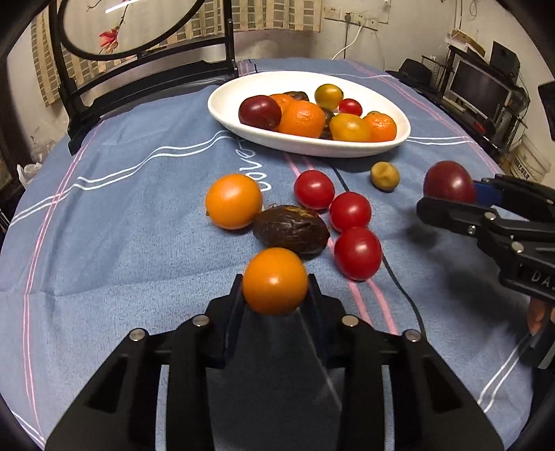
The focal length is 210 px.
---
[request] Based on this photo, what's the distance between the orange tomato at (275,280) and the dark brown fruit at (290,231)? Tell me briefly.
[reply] About 3.0 cm apart.
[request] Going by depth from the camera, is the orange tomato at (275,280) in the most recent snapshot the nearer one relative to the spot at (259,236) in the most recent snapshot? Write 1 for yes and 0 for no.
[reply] 1
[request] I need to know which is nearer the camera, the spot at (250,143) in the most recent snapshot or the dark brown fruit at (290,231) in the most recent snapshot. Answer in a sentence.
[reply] That would be the dark brown fruit at (290,231) in the most recent snapshot.
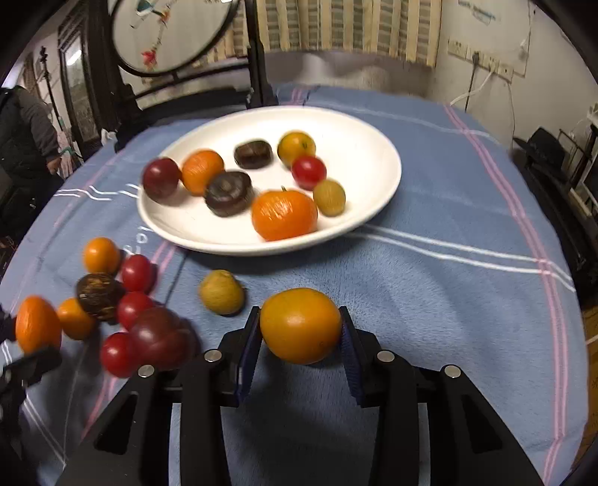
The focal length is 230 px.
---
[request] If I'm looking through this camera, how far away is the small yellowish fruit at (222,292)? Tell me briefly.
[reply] Somewhere near 12.7 cm.
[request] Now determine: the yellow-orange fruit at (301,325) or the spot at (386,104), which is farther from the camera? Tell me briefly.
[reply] Probably the spot at (386,104).
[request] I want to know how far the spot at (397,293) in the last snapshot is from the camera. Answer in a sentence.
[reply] It's 14.2 cm away.
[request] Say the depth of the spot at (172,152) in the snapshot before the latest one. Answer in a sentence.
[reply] It's roughly 20.3 cm from the lens.
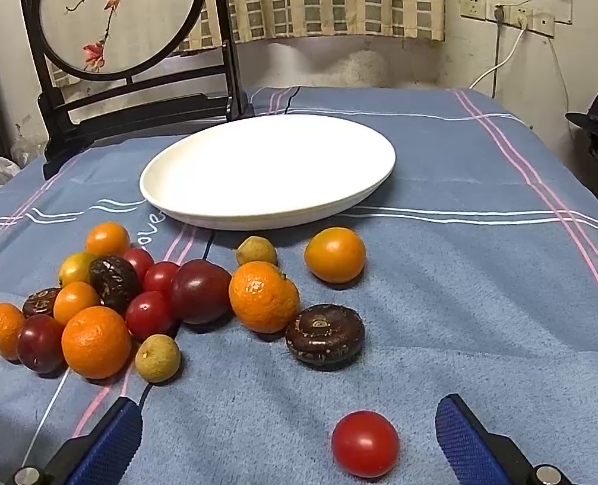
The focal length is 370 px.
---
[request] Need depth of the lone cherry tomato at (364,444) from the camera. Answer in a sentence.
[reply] I'd say 13.1 cm.
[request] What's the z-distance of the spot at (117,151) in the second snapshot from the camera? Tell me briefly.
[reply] About 35.2 cm.
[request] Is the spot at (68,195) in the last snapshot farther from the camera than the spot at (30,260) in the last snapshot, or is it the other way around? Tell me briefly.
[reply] Looks like the spot at (68,195) in the last snapshot.
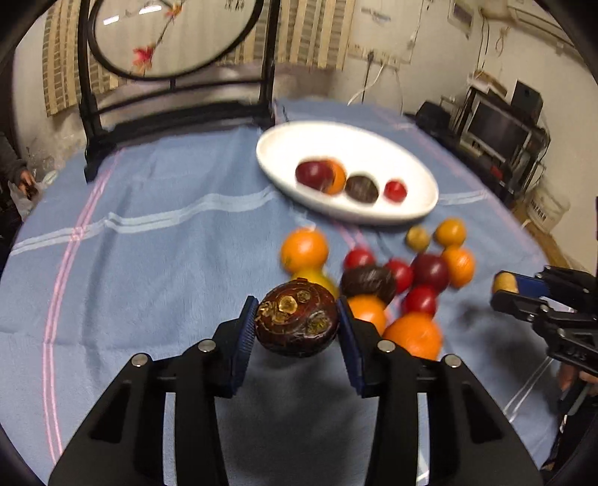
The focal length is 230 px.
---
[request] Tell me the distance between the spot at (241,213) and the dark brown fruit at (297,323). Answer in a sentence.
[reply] They're about 15.7 cm apart.
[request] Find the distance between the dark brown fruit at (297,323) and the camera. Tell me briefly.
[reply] Somewhere near 10.2 cm.
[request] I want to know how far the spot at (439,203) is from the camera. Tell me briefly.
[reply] Maybe 30.6 cm.
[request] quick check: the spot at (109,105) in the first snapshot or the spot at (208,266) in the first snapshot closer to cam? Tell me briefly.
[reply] Looks like the spot at (208,266) in the first snapshot.
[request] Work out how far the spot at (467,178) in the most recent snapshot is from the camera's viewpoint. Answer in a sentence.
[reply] It's roughly 37.6 cm from the lens.
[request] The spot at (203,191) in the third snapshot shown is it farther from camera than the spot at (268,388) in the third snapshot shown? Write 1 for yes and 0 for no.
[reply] 1
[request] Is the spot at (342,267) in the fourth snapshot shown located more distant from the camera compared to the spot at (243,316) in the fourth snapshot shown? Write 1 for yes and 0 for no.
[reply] 1
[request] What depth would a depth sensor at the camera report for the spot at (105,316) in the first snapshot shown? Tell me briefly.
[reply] Looks like 10.4 cm.
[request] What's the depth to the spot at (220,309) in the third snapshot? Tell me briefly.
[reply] Estimated at 21.3 cm.
